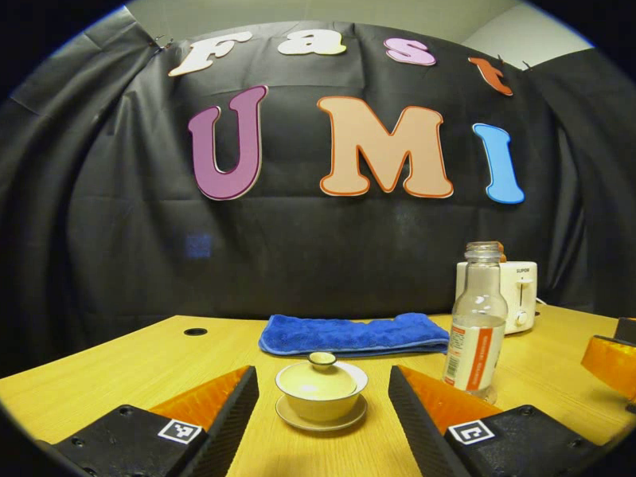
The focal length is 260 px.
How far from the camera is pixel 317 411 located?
0.171m

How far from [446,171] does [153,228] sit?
81.2cm

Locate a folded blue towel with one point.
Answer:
(353, 334)

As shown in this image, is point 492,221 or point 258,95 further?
point 492,221

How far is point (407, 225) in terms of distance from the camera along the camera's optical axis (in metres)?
0.588

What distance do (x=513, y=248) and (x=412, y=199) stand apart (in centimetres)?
34.5

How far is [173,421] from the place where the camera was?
0.059m

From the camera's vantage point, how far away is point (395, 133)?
0.574 metres

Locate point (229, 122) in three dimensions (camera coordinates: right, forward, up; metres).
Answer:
(-0.230, 0.576, 0.351)

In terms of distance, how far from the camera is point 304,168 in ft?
1.920

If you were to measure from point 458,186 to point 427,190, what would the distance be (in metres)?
0.099

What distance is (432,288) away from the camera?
1.944ft

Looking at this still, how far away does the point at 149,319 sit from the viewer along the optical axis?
574 mm

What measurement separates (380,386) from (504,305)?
18.6cm

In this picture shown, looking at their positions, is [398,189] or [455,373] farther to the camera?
[398,189]

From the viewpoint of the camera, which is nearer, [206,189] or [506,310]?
[506,310]

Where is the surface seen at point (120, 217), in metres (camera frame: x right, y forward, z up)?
(-0.558, 0.562, 0.084)

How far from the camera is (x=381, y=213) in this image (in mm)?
586
